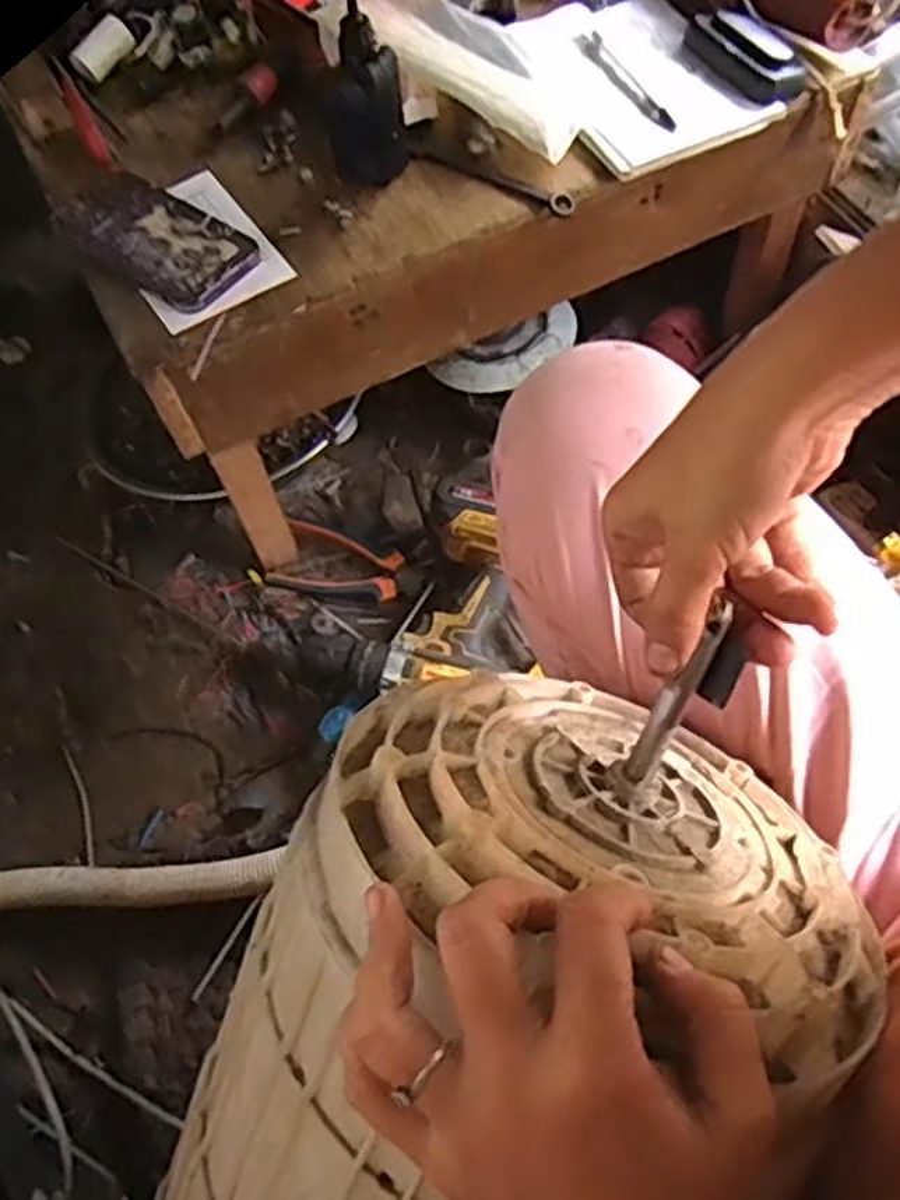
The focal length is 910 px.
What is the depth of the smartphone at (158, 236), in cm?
68.8
